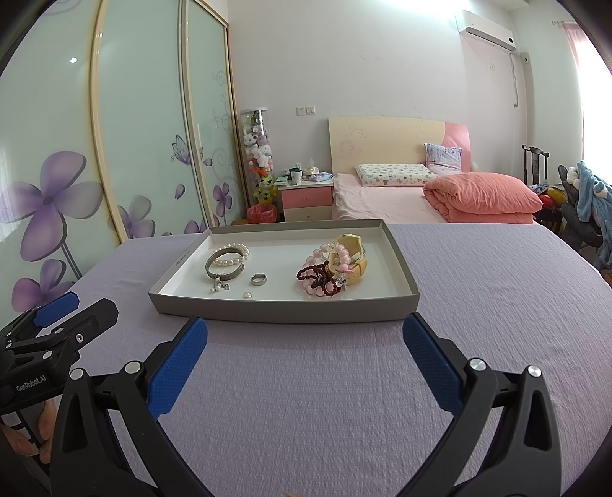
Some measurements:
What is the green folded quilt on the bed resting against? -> The folded quilt is pink, not green.
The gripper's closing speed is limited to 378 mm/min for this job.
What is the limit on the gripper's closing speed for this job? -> The gripper's closing speed is limited to 378 mm/min.
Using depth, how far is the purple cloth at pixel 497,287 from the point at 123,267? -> Roughly 68.2 centimetres.
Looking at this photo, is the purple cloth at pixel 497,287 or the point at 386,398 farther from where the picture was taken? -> The purple cloth at pixel 497,287.
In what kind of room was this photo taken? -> A bedroom.
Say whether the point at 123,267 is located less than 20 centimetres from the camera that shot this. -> Nope.
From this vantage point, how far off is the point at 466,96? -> Roughly 167.6 centimetres.
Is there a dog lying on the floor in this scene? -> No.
